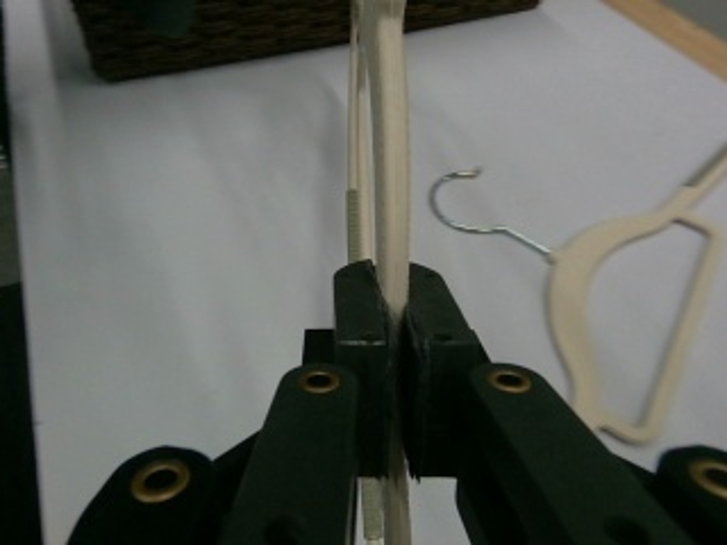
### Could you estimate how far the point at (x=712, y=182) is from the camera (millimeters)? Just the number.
314

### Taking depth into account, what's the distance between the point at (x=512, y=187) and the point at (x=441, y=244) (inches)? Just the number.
2.6

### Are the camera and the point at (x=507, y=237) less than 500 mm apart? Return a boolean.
True

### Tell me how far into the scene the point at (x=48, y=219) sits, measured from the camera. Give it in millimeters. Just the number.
264

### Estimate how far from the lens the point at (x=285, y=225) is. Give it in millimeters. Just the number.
274

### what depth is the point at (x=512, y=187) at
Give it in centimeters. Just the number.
30.5

